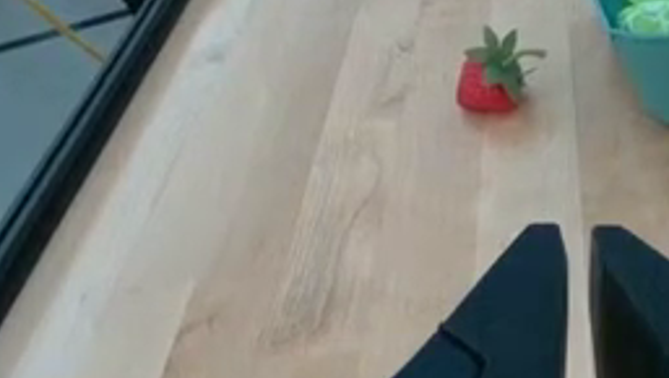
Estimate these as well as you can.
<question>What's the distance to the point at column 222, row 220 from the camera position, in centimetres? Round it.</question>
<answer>45cm.</answer>
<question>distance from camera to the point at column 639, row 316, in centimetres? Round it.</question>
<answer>8cm.</answer>
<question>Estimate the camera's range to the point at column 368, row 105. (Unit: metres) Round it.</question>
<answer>0.47m.</answer>
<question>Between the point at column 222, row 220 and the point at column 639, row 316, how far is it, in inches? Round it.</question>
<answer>15in.</answer>
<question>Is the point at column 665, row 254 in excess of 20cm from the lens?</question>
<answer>Yes.</answer>
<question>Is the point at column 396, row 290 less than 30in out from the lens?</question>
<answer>Yes.</answer>
